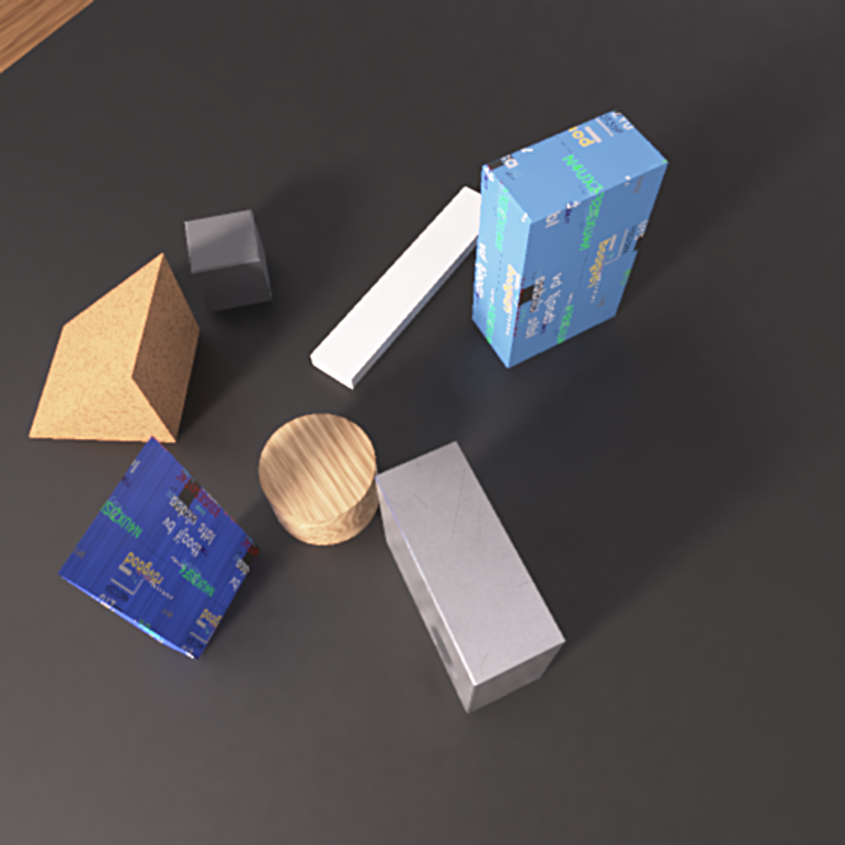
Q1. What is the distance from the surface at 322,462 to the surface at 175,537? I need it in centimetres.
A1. approx. 5.8 cm

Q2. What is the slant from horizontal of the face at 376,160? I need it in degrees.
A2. approx. 0 deg

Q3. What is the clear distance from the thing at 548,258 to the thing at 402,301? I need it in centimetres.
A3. approx. 2.2 cm

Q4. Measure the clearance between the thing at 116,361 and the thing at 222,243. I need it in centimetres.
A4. approx. 0.9 cm

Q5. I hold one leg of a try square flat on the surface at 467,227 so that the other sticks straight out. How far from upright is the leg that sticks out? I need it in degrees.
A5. approx. 0 deg

